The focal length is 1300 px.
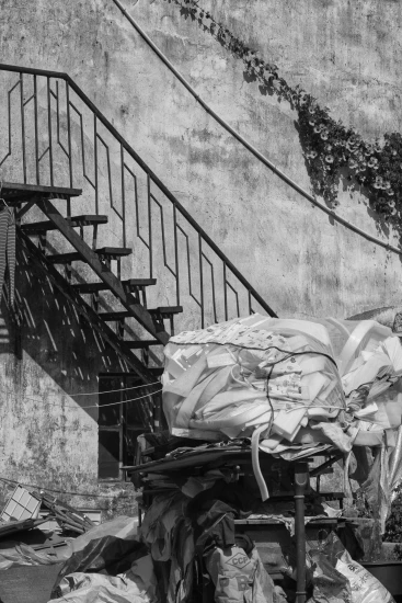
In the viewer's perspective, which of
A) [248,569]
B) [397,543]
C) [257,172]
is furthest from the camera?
[257,172]

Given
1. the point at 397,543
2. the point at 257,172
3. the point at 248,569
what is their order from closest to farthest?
the point at 248,569 → the point at 397,543 → the point at 257,172

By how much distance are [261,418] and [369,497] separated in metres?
3.02

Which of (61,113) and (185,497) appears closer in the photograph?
(185,497)

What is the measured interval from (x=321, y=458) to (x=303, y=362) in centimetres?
82

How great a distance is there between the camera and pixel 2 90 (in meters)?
13.8

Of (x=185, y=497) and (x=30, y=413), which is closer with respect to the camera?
(x=185, y=497)

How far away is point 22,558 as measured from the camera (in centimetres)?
1238

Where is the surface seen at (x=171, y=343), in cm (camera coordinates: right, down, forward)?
(-27, 38, 1169)

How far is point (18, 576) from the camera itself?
461 inches

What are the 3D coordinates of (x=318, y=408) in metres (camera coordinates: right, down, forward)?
(0.96, 0.88, 10.67)

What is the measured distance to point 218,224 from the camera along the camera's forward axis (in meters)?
15.5

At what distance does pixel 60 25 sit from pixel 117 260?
2974 mm

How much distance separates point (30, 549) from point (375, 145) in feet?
24.0

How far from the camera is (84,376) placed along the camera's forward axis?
14238 millimetres

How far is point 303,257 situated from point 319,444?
578 centimetres

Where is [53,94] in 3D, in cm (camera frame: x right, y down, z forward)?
(-162, -226, 1415)

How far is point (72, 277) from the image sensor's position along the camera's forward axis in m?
14.2

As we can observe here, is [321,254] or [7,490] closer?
[7,490]

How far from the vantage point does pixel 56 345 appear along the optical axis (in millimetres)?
14075

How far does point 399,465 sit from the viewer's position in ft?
47.3

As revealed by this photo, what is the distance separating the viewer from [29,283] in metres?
13.9

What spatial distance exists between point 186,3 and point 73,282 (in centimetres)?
384
